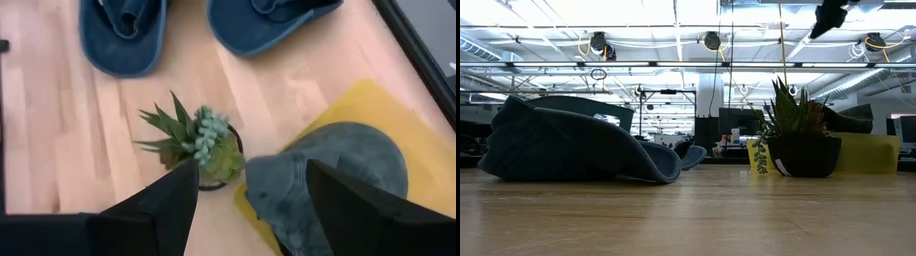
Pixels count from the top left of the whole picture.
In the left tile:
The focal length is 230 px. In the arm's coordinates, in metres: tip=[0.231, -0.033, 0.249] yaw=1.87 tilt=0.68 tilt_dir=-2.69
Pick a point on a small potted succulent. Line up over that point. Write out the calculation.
Small potted succulent: pixel (203, 143)
Spot straight below the gripper: (255, 187)
Offset right in the image ≈ -0.059 m
Offset up in the image ≈ 0.051 m
Image right, in the arm's axes = (cos(yaw), sin(yaw)) = (cos(1.87), sin(1.87)) = (-0.295, 0.956)
Image up, in the arm's axes = (-sin(yaw), cos(yaw)) = (-0.956, -0.295)
Move = offset right × image right + offset up × image up = -0.059 × (-0.295, 0.956) + 0.051 × (-0.956, -0.295) = (-0.031, -0.071) m
Target = tip + move = (0.231, -0.033) + (-0.031, -0.071) = (0.200, -0.104) m
Length of the move = √((-0.031)² + (-0.071)²) = 0.077 m
Lined up before moving (within 0.02 m)? 0.077 ≥ 0.02, so no
